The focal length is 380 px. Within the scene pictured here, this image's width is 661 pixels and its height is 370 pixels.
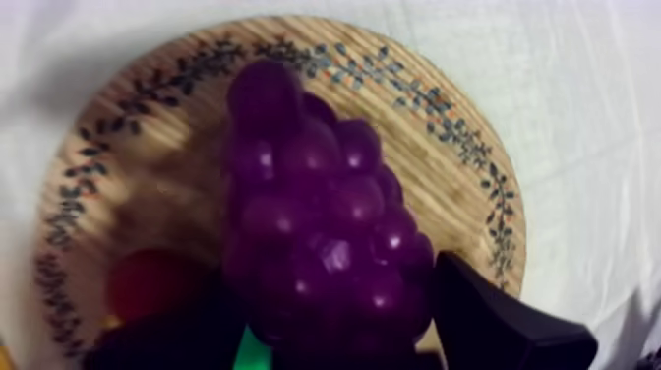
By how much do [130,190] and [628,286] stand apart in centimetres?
46.2

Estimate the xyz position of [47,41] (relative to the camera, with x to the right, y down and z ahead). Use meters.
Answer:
(-0.166, -0.086, 0.166)

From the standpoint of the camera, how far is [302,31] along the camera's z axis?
18.9 centimetres

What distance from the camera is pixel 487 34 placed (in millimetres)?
228

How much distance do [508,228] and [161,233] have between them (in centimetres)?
21.9

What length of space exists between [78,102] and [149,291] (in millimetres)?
115

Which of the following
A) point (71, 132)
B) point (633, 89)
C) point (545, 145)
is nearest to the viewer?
point (71, 132)

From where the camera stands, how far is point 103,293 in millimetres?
189

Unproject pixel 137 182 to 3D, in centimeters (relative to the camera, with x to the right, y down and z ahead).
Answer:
(-10.5, -0.3, 18.8)

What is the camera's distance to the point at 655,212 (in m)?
0.31

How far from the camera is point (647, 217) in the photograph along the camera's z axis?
0.997 ft

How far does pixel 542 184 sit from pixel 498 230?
5.9 centimetres

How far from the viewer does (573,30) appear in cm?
24.7

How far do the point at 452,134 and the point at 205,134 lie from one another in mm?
142

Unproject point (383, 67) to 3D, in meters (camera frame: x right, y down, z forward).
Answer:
(0.029, -0.067, 0.203)

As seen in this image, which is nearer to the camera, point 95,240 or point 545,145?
point 95,240

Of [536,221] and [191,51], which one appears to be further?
[536,221]

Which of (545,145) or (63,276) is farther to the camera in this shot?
(545,145)

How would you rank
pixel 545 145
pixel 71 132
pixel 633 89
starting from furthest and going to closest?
pixel 633 89
pixel 545 145
pixel 71 132

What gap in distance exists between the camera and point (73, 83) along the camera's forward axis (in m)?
0.17

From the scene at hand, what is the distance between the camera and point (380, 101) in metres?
0.21

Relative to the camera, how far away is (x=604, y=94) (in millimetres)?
264

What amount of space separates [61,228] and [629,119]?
1.510 feet
